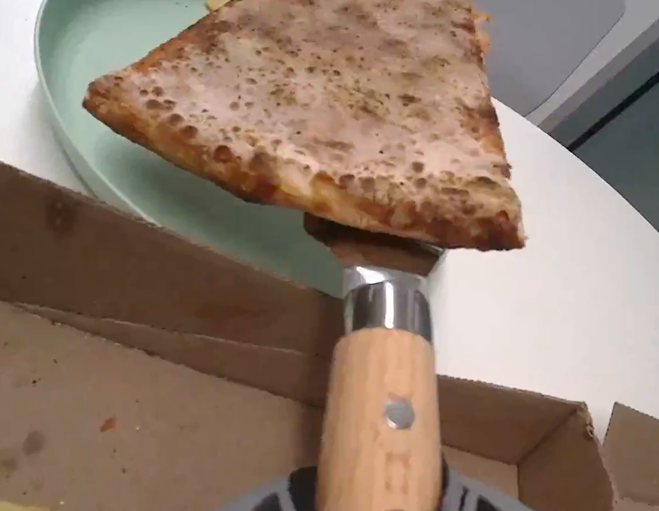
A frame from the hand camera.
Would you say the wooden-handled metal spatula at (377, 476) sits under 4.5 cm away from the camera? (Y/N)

N

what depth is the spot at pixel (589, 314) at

That's 32.7 cm.

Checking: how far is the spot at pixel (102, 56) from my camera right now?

Roughly 21.9 cm from the viewpoint.

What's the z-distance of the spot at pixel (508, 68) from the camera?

Looks like 88.3 cm.

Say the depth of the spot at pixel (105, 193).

Close to 17.2 cm.

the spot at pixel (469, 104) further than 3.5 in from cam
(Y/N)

Y

